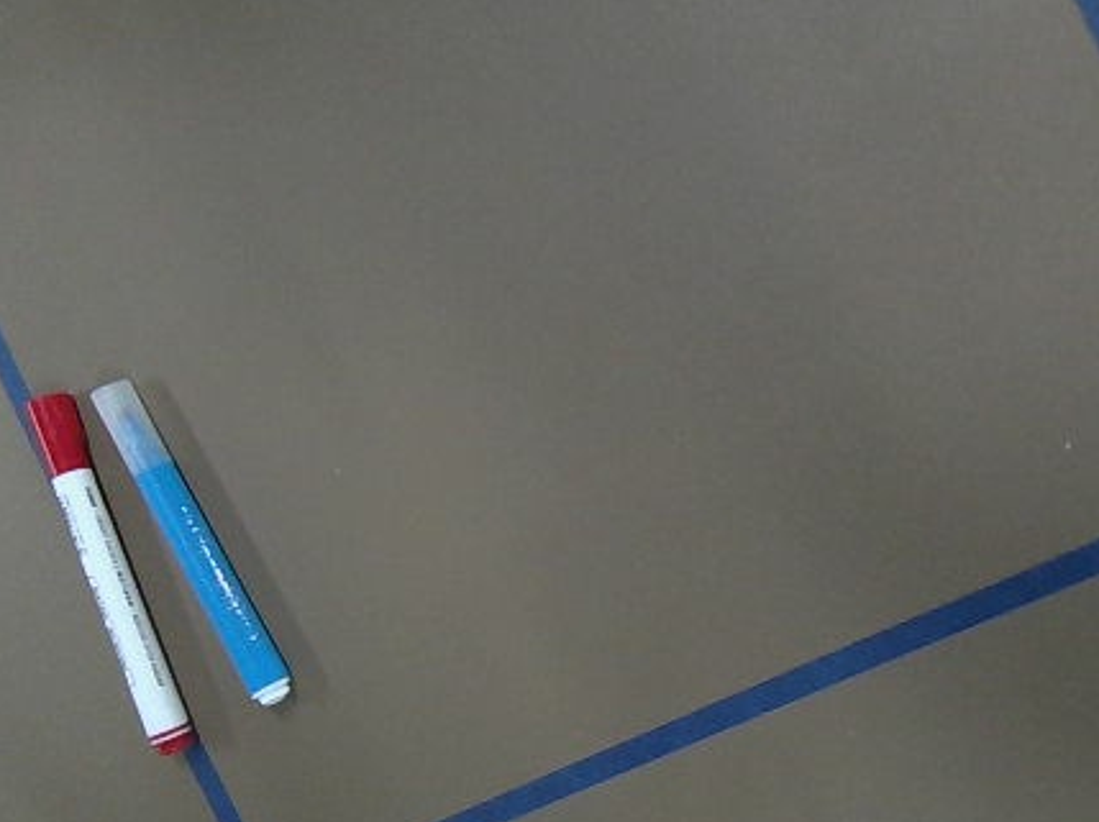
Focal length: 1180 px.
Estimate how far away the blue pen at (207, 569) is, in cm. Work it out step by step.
True size: about 13.0 cm
Opposite edges: (107, 384), (278, 699)
Size in the image = sqrt((278 - 107)^2 + (699 - 384)^2) = 358 px
Depth = focal length * true size / size in the image = 1180 * 13.0 / 358 = 42.8 cm
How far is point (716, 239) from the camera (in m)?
0.36
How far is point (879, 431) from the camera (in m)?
0.36
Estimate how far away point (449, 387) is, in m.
0.39
